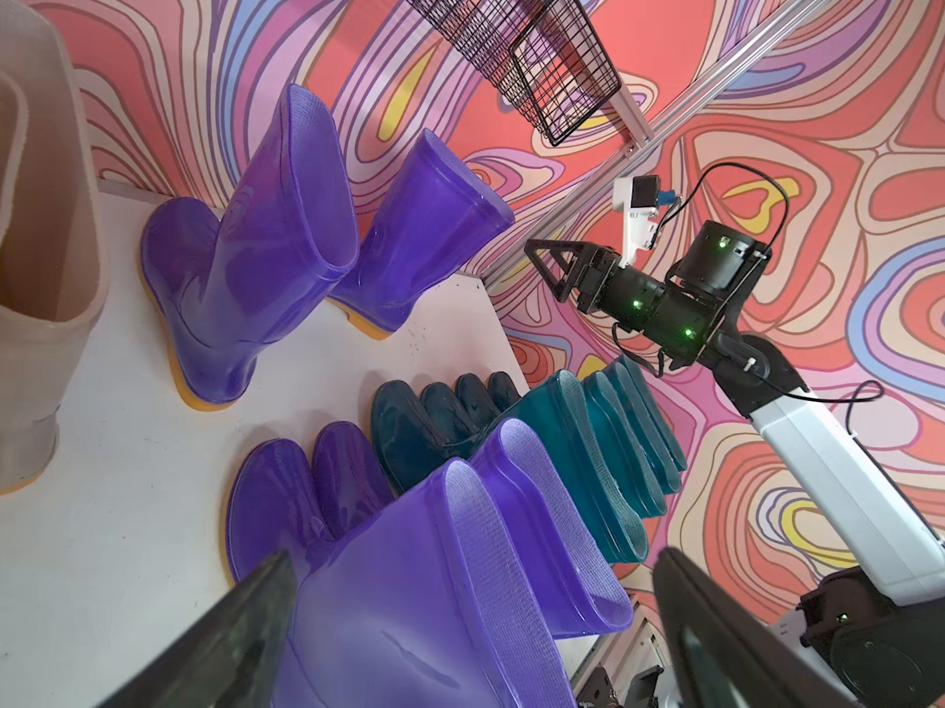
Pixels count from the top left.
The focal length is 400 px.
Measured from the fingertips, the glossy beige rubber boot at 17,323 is 16.4cm away.
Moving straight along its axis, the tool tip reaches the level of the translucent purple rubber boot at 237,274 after 22.1cm.
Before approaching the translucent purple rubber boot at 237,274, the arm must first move 17.3cm left and 0.2cm up.
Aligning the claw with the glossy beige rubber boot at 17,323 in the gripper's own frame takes 14.9cm left and 3.7cm up.
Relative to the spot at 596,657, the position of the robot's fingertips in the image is higher.
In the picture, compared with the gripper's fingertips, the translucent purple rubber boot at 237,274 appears higher.
